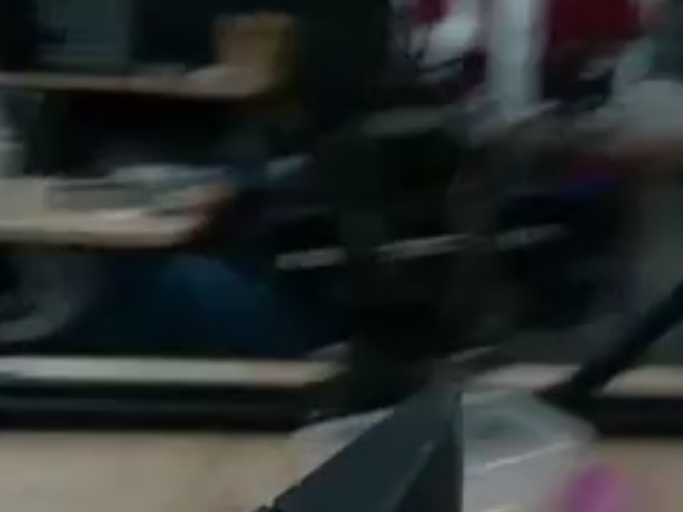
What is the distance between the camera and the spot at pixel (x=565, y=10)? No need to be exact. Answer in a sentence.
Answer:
Relative to the camera, the spot at pixel (x=565, y=10) sits at a depth of 361 centimetres.
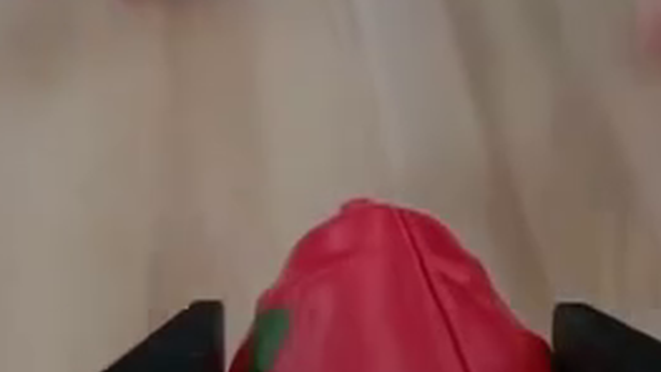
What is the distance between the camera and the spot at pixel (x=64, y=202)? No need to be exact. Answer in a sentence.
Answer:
Relative to the camera, the spot at pixel (x=64, y=202) sits at a depth of 33 centimetres.
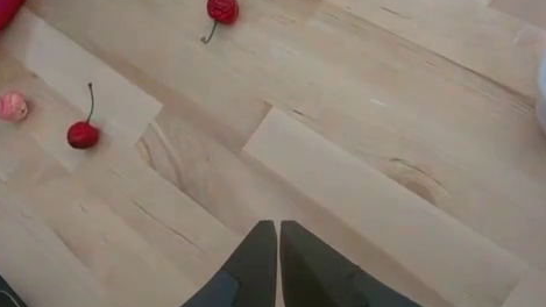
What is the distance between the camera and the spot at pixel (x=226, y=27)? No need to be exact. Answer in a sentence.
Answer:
Relative to the camera, the spot at pixel (x=226, y=27) sits at a depth of 31 centimetres.
